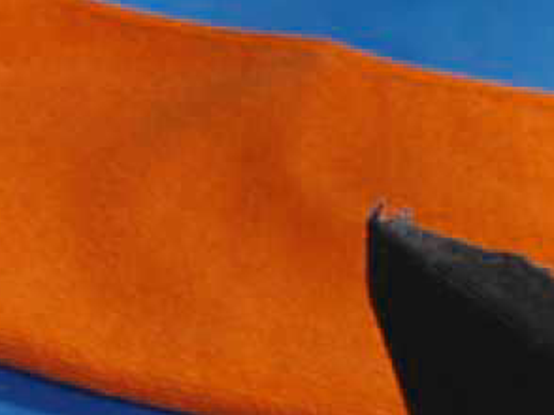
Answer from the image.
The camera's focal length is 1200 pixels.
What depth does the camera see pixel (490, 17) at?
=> 454 millimeters
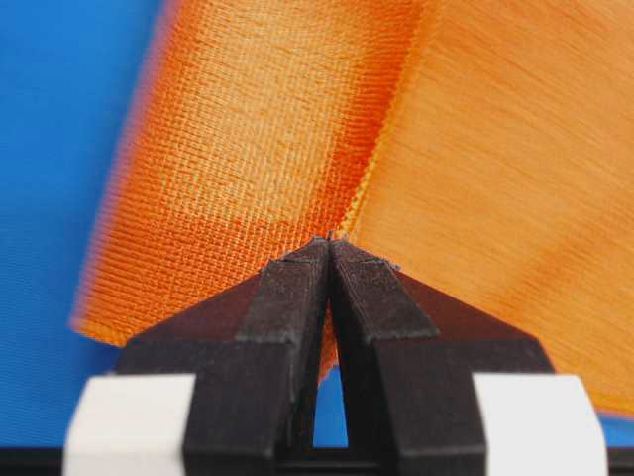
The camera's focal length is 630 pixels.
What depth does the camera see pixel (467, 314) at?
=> 89 millimeters
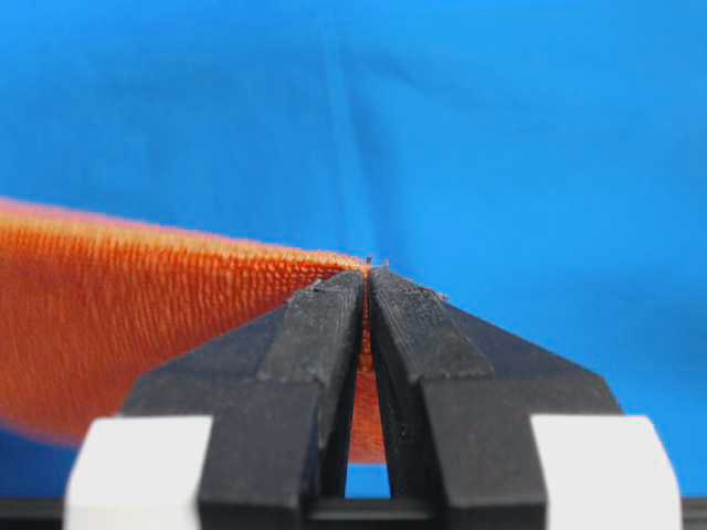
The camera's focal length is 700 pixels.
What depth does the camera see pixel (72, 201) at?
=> 370 millimeters
